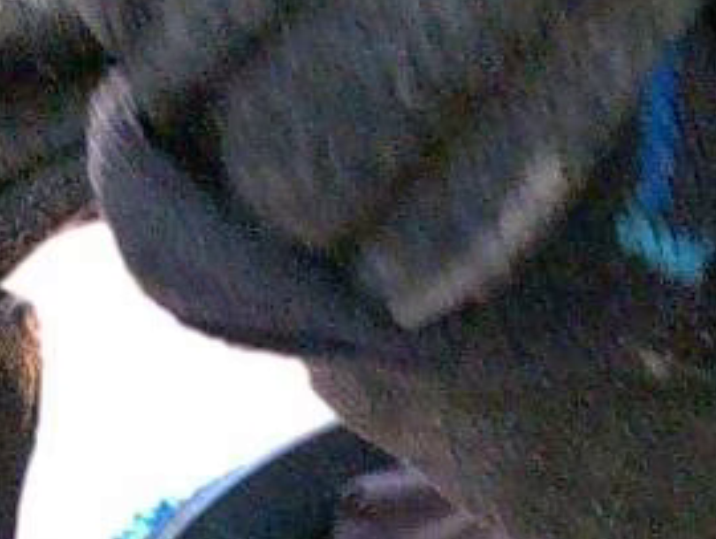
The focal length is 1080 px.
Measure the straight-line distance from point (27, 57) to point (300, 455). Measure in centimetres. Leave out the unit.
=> 36.3
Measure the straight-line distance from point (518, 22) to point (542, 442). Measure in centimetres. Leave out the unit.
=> 6.4
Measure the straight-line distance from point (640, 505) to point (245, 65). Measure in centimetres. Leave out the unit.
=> 7.7
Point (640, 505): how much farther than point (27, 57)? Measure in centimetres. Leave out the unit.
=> 3.4
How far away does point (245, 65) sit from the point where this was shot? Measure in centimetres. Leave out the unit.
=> 7.2
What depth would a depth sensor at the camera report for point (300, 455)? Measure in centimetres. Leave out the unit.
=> 44.0
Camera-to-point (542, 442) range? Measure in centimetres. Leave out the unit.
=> 11.8
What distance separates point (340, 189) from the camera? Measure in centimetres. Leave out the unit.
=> 7.2
